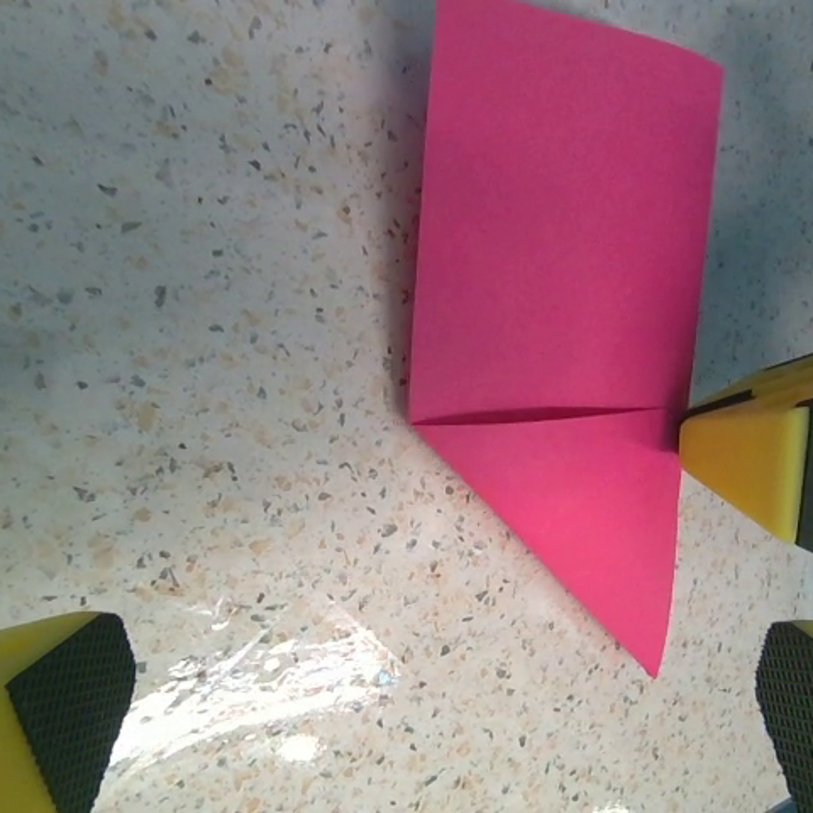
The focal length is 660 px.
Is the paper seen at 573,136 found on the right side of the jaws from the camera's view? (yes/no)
Yes.
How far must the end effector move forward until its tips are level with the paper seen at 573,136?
11.7 cm.
